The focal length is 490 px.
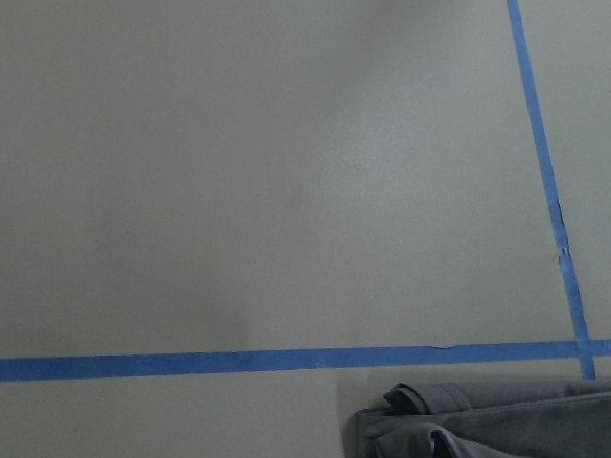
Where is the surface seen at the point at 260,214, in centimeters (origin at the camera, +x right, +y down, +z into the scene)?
(-2.5, -0.8, 26.7)

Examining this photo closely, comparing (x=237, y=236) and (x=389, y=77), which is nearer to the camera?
(x=237, y=236)

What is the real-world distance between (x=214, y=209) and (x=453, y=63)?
19.6 centimetres

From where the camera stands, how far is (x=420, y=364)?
0.873 feet

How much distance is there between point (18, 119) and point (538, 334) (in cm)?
31.3

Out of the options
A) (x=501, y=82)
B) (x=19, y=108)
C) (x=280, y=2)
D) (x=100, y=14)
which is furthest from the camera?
(x=501, y=82)

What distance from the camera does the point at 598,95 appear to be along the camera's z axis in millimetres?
360

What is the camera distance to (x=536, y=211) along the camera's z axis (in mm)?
315

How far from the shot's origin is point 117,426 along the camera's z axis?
0.727 feet

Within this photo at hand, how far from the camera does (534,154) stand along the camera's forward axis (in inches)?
12.90

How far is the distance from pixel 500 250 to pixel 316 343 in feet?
0.430

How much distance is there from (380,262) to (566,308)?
0.408ft

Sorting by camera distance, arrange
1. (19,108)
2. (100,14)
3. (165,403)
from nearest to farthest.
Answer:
(165,403)
(19,108)
(100,14)

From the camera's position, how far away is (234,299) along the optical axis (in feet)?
0.823

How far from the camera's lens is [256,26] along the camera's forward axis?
11.87 inches

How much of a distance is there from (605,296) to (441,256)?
11.6 cm

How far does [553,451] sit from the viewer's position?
0.880 ft

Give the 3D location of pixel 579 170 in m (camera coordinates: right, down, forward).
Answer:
(0.188, -0.040, 0.334)

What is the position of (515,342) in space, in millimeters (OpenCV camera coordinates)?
(123, 66, 284)

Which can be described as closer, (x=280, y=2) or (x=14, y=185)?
(x=14, y=185)

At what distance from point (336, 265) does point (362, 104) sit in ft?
0.347

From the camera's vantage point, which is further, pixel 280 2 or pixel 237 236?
pixel 280 2

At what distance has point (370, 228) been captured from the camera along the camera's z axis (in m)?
0.281
